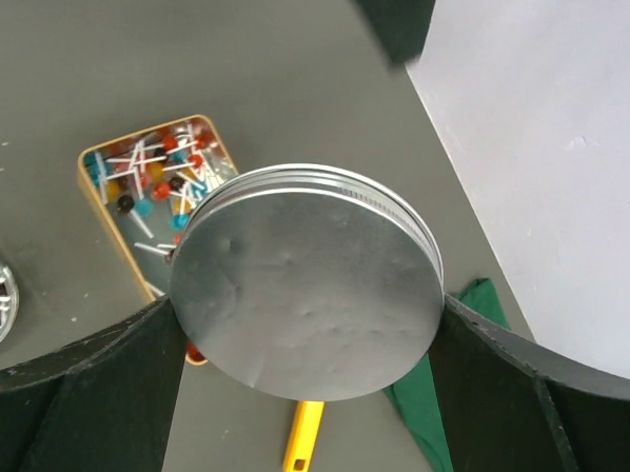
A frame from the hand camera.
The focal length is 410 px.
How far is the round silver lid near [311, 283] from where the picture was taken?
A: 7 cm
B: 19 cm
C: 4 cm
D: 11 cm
D: 11 cm
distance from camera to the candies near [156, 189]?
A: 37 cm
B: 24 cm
A: 37 cm
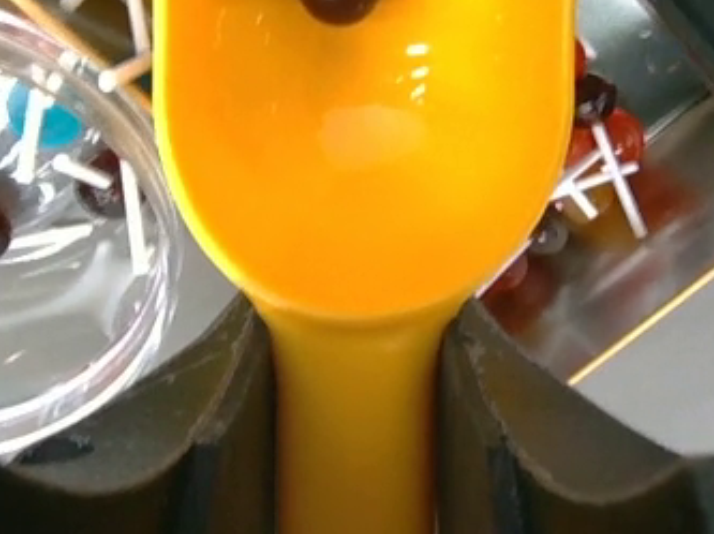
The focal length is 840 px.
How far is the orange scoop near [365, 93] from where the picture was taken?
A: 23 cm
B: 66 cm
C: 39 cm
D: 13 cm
D: 13 cm
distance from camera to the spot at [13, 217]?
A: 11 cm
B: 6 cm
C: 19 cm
C: 19 cm
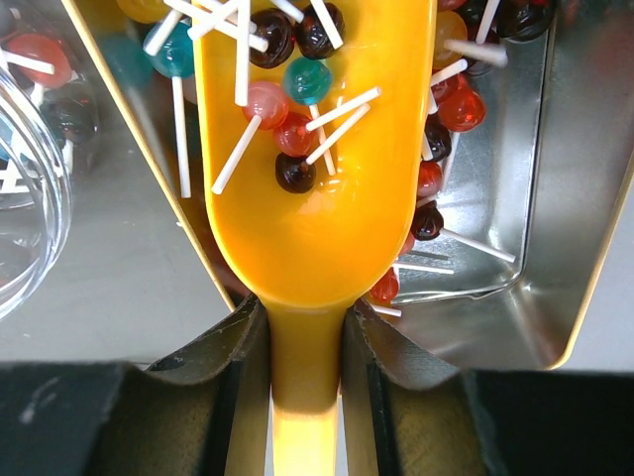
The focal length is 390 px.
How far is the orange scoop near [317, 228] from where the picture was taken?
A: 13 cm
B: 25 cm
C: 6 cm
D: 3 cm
A: 13 cm
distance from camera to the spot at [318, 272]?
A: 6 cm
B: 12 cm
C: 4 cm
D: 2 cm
B: 12 cm
